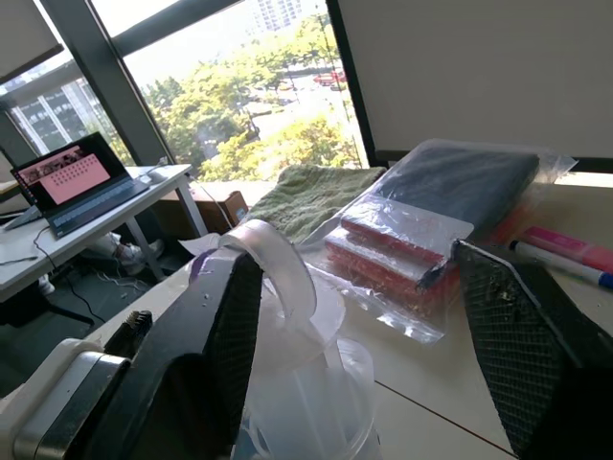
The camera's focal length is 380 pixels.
The estimated depth of the spot at (347, 219) from the camera is 50 cm.
The estimated depth of the spot at (527, 362) from the camera is 7 cm.
The estimated depth of the spot at (79, 166) from the camera is 136 cm.
The estimated depth of the spot at (396, 142) from the camera is 98 cm.
The estimated depth of the spot at (536, 274) from the camera is 7 cm.
The estimated depth of the spot at (345, 27) from the camera is 90 cm.
The spot at (202, 326) lies at roughly 6 cm from the camera.
